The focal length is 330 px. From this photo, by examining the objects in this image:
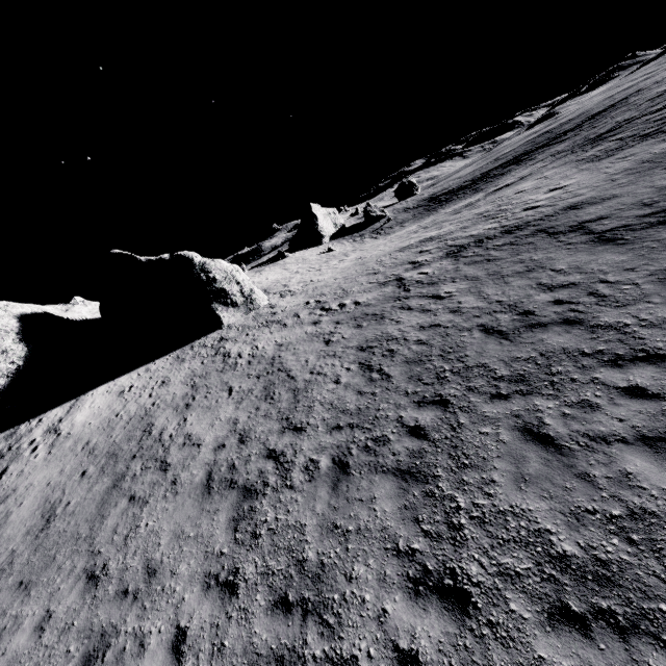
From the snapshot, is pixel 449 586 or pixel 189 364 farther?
pixel 189 364

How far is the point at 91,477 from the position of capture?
39.7 ft

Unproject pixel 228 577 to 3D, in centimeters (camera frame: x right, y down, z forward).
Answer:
(-203, 473, 645)

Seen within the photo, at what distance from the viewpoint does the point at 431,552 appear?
207 inches

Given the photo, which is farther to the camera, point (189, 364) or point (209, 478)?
point (189, 364)

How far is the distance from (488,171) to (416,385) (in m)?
56.5

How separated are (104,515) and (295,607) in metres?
7.56

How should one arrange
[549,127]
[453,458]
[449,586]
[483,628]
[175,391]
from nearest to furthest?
[483,628] → [449,586] → [453,458] → [175,391] → [549,127]

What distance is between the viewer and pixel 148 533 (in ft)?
27.8

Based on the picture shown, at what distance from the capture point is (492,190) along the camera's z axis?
38.0m

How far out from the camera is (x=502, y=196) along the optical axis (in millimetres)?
28219

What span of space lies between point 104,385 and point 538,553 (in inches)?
897

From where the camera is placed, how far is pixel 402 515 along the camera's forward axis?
601cm

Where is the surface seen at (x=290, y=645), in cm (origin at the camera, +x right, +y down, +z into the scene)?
(-63, 467, 497)

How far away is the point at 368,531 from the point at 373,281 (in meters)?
15.6

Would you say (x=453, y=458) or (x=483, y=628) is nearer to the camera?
(x=483, y=628)

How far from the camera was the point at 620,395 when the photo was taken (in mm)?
6117

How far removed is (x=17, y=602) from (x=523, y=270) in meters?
17.8

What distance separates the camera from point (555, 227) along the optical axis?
14.5 m

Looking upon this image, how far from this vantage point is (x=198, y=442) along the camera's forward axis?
1139 centimetres

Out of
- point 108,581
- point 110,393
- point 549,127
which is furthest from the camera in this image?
point 549,127

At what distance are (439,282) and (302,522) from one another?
11.6 meters

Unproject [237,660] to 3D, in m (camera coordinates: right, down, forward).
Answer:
(-1.46, 5.03, 5.12)
